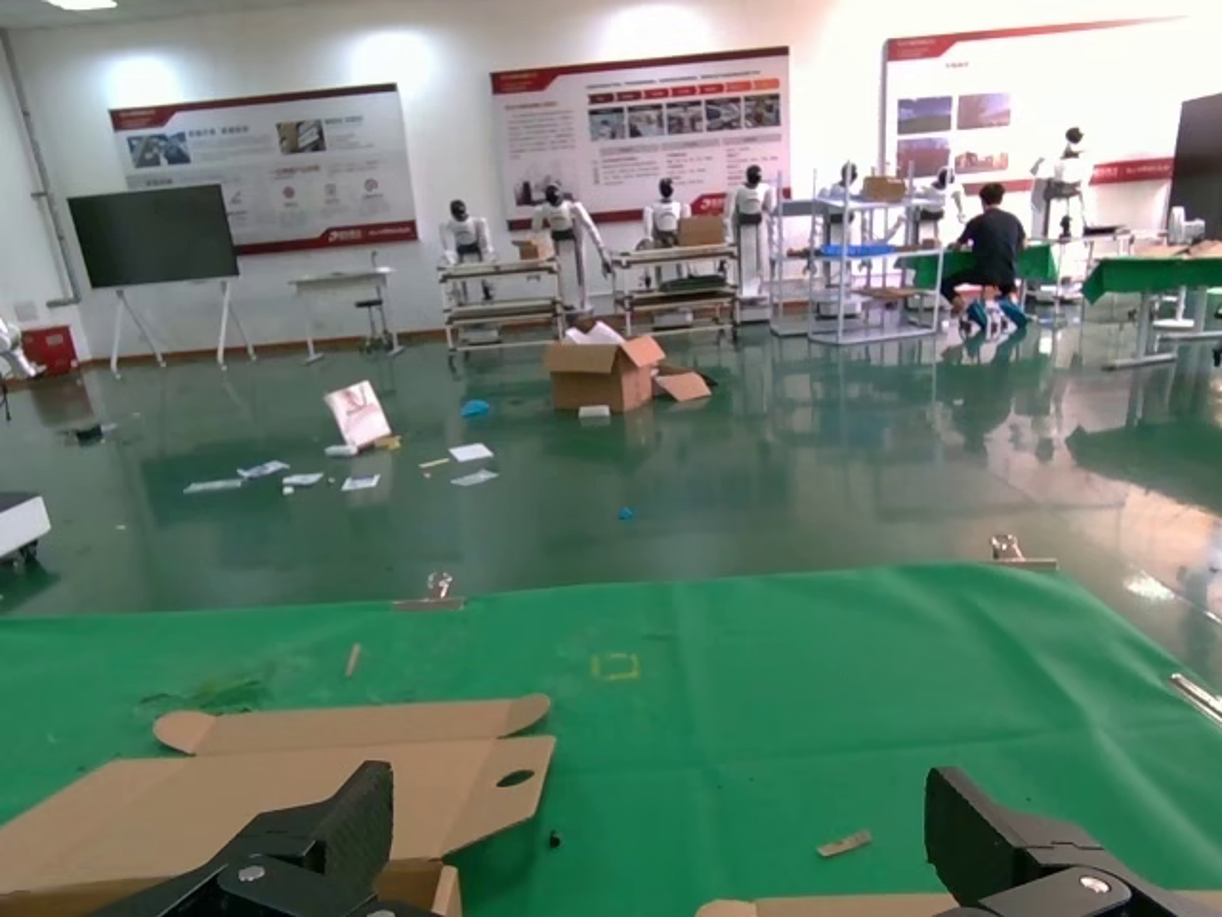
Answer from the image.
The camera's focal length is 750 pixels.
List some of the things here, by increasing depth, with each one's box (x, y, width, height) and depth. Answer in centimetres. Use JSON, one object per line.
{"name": "flattened cardboard box", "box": [0, 695, 554, 222], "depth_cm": 48.1}
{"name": "flattened cardboard box", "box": [544, 336, 120, 77], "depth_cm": 422.5}
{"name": "humanoid robot", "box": [1031, 128, 61, 111], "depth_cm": 609.0}
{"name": "red box", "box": [21, 327, 57, 49], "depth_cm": 648.5}
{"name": "black display screen", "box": [69, 185, 170, 103], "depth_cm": 663.8}
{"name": "white wall poster", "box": [111, 84, 307, 170], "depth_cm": 672.5}
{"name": "metal shelf rack", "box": [439, 258, 126, 95], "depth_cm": 675.1}
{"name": "humanoid robot", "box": [724, 164, 51, 132], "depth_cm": 678.0}
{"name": "humanoid robot", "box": [533, 183, 78, 128], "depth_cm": 684.2}
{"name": "humanoid robot", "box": [441, 201, 54, 103], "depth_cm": 684.7}
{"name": "humanoid robot", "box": [643, 178, 48, 109], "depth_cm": 686.1}

